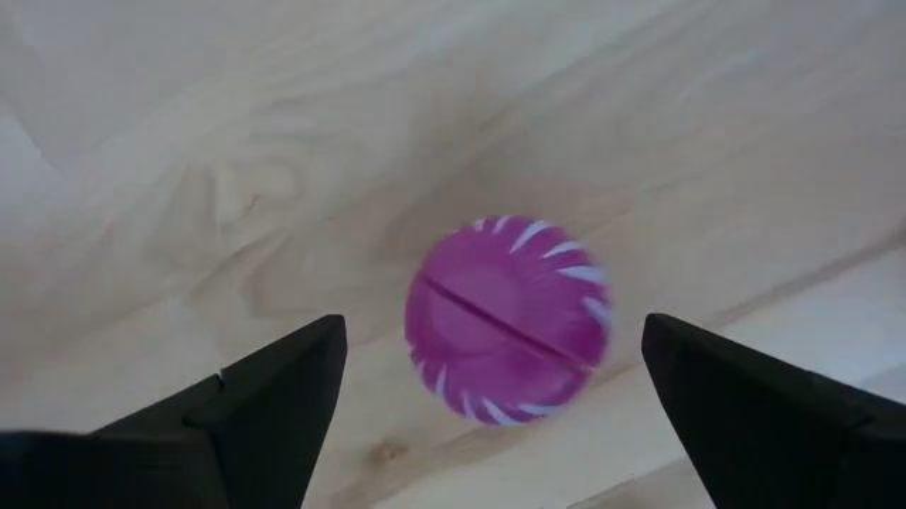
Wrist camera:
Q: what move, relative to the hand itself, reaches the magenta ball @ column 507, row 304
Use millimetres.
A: right 2 / up 9 / forward 0
